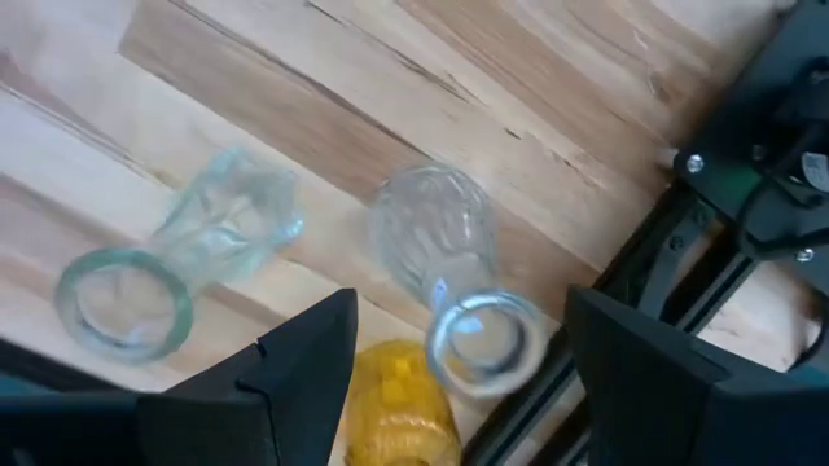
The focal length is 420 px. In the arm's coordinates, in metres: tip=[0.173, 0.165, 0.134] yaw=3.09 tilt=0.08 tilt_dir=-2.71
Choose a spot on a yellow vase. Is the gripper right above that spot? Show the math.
Yellow vase: at (402, 431)
Where the gripper would land: (424, 185)
Error right in the picture ≈ -0.015 m
Error up in the picture ≈ -0.108 m
Picture right, in the arm's axes = (cos(yaw), sin(yaw)) = (cos(3.09), sin(3.09)) = (-0.999, 0.052)
Picture up, in the arm's axes = (-sin(yaw), cos(yaw)) = (-0.052, -0.999)
Move = error right · picture right + error up · picture up = -0.015 · (-0.999, 0.052) + (-0.108) · (-0.052, -0.999) = (0.021, 0.107) m
Goal = tip + move = (0.173, 0.165) + (0.021, 0.107) = (0.194, 0.272) m
Distance to move = √(0.021² + 0.107²) = 0.109 m
Lined up (within 0.02 m)? 0.109 ≥ 0.02, so no
